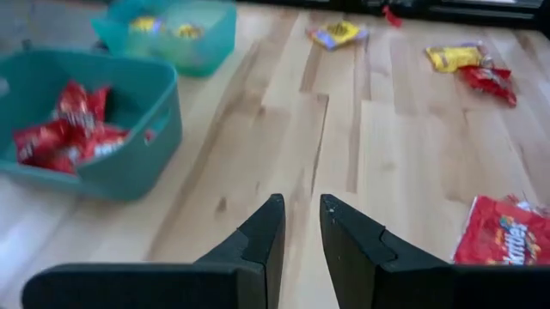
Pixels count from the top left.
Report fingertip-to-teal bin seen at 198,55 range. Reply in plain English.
Roughly 0.337 m.
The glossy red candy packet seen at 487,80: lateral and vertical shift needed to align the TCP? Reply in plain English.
The move is 0.280 m to the right and 0.025 m up.
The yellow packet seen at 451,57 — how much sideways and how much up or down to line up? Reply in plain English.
Jog 0.258 m to the right and 0.055 m up.
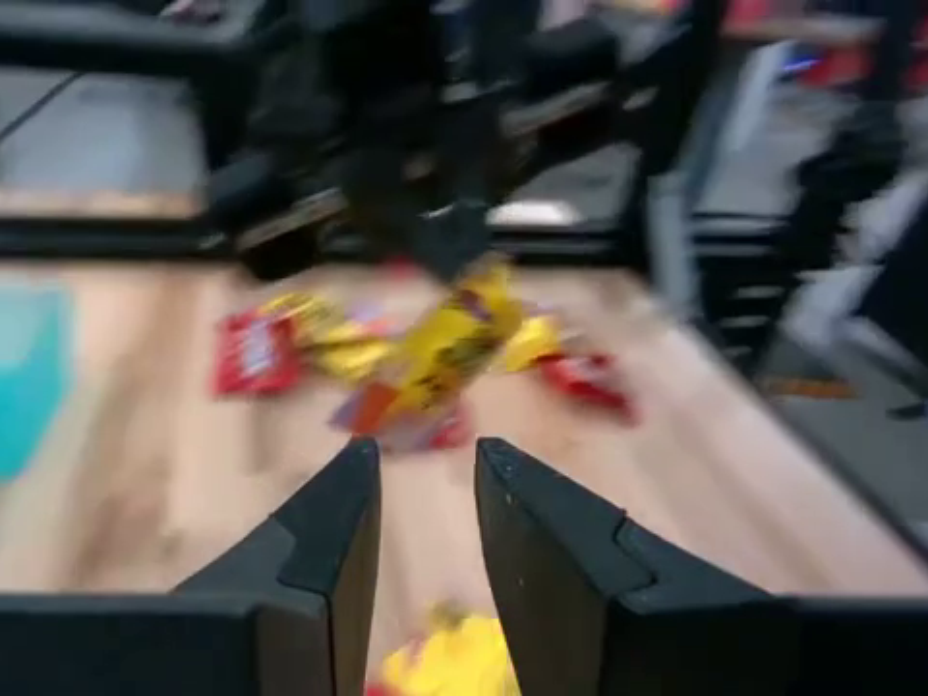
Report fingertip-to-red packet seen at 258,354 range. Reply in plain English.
Roughly 0.372 m.
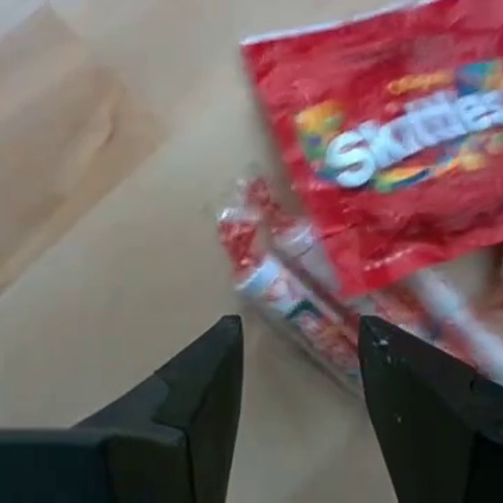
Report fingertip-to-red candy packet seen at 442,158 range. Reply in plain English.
Roughly 0.056 m.
